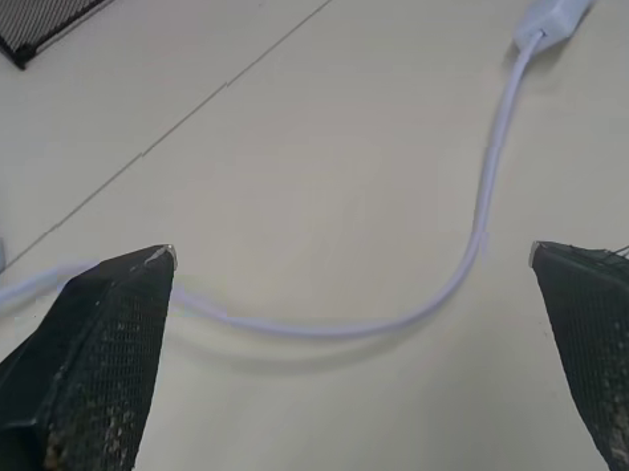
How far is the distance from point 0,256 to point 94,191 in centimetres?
5.9

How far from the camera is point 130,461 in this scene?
7.7 cm

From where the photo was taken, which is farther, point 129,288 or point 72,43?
point 72,43

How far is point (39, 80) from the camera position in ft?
1.269

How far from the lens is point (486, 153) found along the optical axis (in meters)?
0.229

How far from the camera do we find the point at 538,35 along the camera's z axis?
242 millimetres

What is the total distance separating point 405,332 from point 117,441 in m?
0.129

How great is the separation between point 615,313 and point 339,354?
12.4cm

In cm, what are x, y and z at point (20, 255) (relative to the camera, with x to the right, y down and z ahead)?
(-15.7, 1.1, 27.7)

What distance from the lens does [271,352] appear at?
7.78 inches

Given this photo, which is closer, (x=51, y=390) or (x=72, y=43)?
(x=51, y=390)

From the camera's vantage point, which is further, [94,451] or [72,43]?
[72,43]

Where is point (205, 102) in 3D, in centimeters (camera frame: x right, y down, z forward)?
(-6.5, -8.0, 31.0)

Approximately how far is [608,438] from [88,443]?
0.073 m

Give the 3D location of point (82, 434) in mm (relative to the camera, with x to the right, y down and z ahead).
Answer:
(-28, 24, 63)

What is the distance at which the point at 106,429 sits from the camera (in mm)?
69

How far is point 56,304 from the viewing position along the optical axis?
0.236ft

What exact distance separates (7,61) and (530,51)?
1.302ft

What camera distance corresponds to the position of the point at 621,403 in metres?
0.074

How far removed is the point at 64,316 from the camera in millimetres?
69
